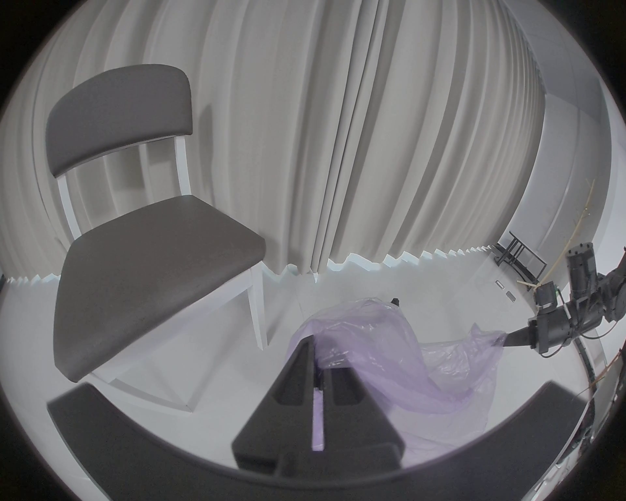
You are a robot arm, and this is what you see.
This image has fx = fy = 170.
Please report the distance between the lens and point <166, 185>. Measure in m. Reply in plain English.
The camera sees point <166, 185> at a depth of 0.425 meters.

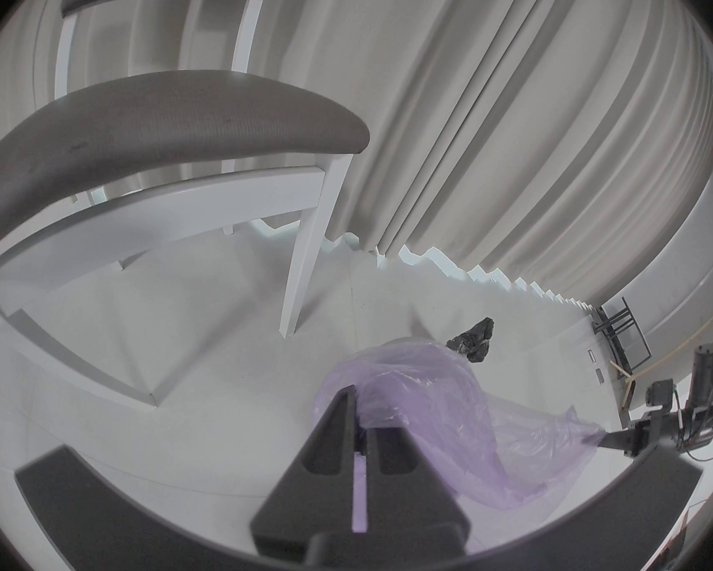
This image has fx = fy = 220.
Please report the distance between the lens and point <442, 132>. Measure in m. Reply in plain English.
The camera sees point <442, 132> at a depth of 0.439 meters.

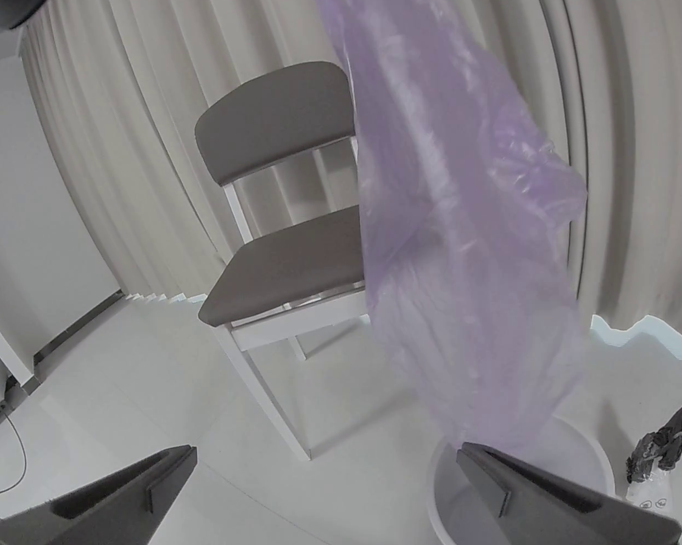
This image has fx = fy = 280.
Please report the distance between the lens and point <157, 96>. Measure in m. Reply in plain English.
The camera sees point <157, 96> at a depth of 0.999 meters.

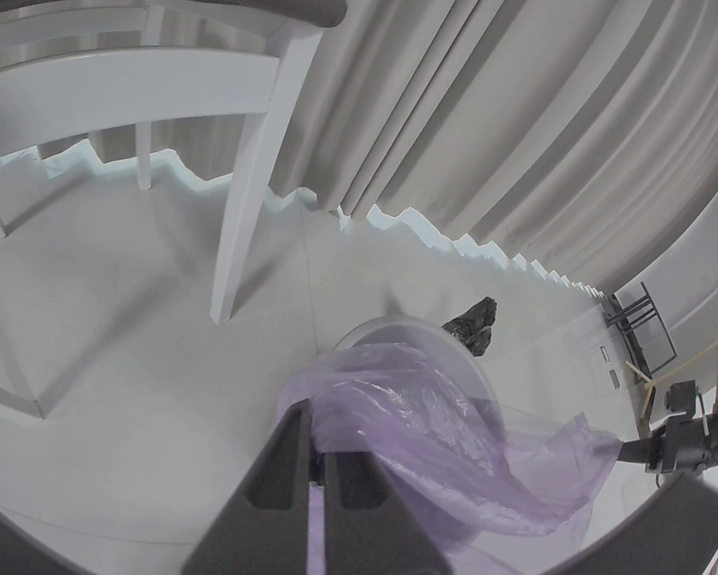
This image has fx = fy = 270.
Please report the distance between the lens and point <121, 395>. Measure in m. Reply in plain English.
The camera sees point <121, 395> at a depth of 0.264 meters.

